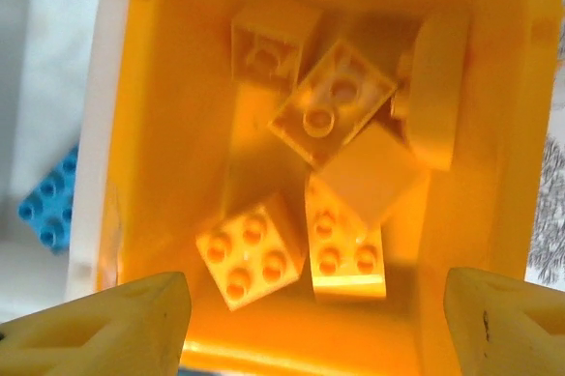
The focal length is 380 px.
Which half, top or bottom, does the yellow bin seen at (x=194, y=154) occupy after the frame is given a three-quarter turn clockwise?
bottom
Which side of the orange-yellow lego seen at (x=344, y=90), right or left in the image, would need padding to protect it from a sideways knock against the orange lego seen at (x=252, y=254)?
left
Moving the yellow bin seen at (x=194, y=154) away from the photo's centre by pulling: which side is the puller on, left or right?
left
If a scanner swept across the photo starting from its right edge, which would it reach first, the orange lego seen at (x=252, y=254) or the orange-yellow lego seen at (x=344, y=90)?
the orange-yellow lego
